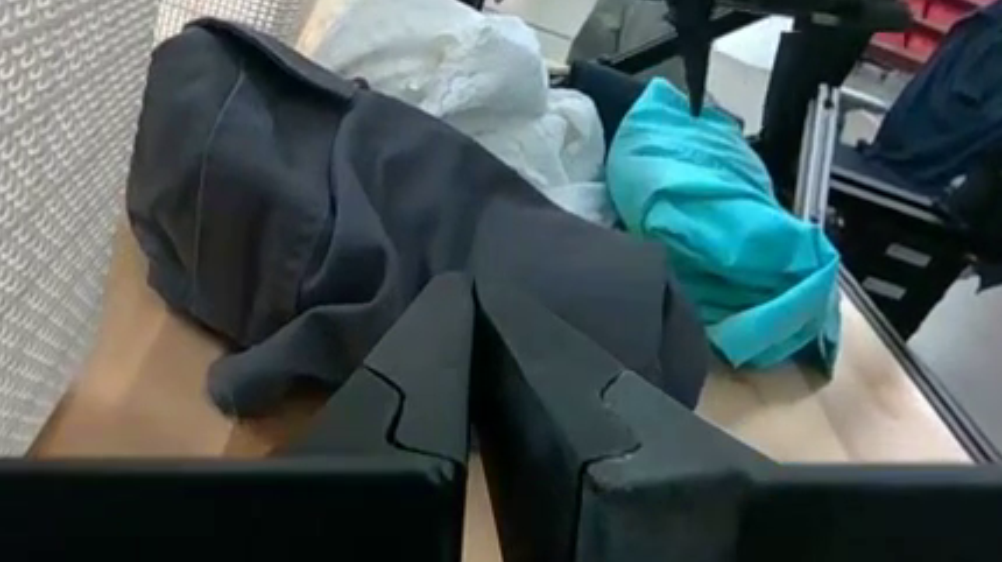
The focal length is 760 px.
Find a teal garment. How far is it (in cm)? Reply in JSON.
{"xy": [756, 264], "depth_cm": 42.6}
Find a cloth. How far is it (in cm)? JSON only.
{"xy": [450, 57], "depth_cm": 46.1}
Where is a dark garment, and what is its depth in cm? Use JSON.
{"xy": [315, 197], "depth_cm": 30.2}
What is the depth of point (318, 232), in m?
0.296
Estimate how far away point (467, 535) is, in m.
0.284
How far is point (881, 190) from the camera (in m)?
0.802
